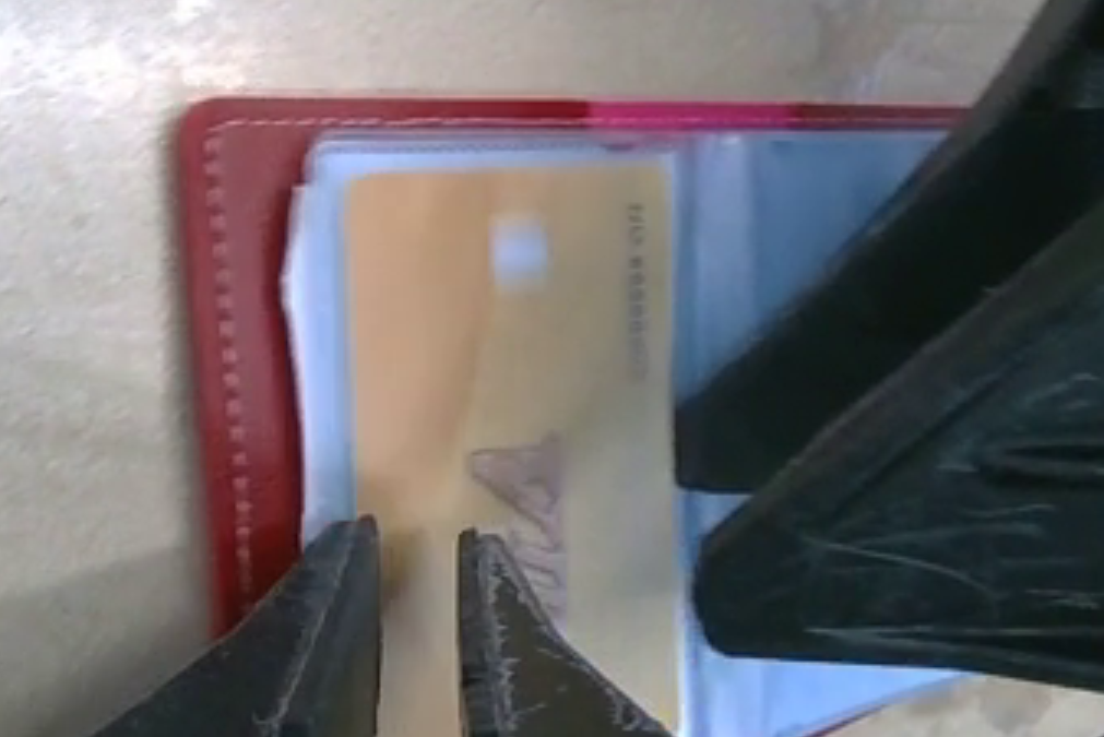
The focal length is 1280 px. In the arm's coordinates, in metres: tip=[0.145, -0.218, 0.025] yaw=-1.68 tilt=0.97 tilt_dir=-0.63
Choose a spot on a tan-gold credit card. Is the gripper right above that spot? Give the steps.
Tan-gold credit card: at (512, 339)
Spot straight below the gripper: (390, 552)
Offset right in the picture ~ 0.021 m
Offset up in the picture ~ 0.024 m
Picture right, in the arm's axes = (cos(yaw), sin(yaw)) = (cos(-1.68), sin(-1.68)) = (-0.109, -0.994)
Picture up, in the arm's axes = (-sin(yaw), cos(yaw)) = (0.994, -0.109)
Move = offset right * picture right + offset up * picture up = 0.021 * (-0.109, -0.994) + 0.024 * (0.994, -0.109) = (0.022, -0.023) m
Target = tip + move = (0.145, -0.218) + (0.022, -0.023) = (0.167, -0.241) m
Distance to move = sqrt(0.022**2 + (-0.023)**2) = 0.032 m
Lined up (within 0.02 m)? 0.032 >= 0.02, so no
